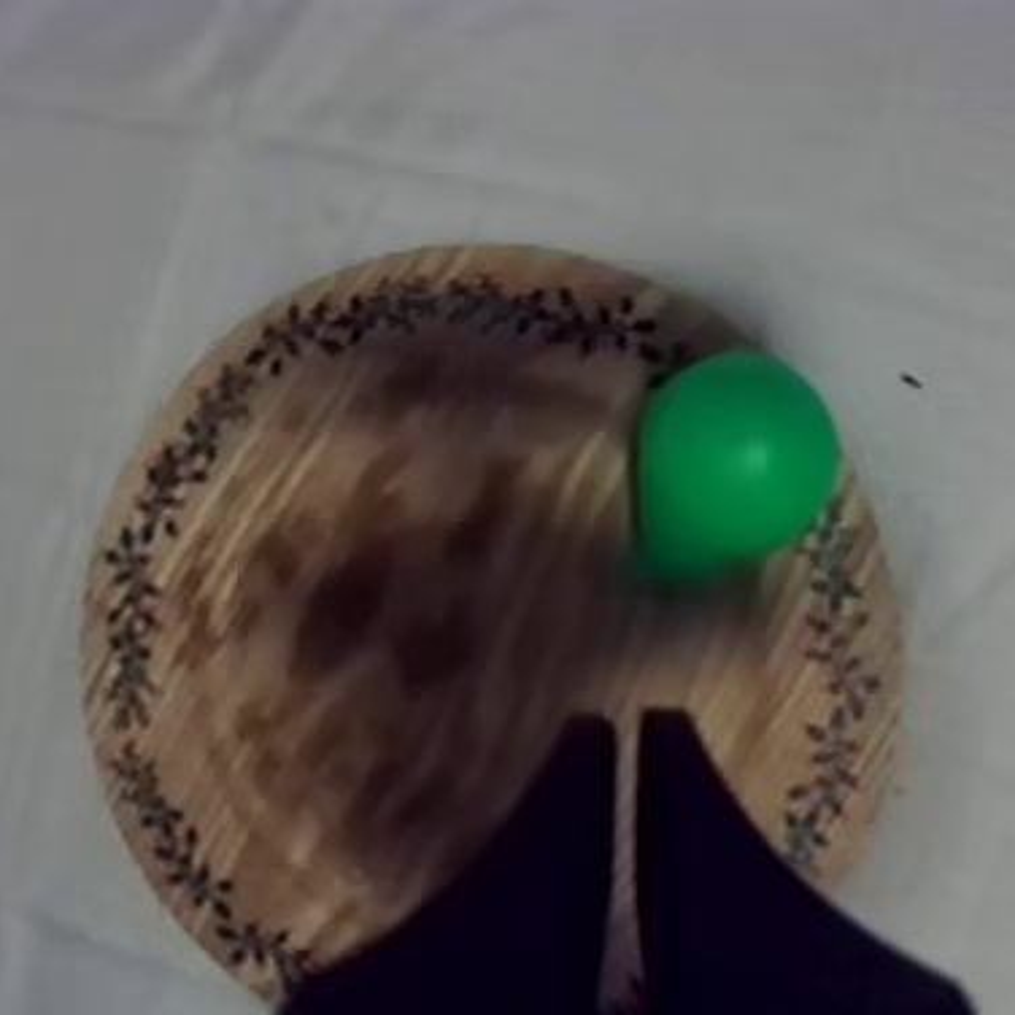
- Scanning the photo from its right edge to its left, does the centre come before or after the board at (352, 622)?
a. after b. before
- b
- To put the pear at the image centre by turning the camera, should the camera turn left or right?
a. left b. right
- b
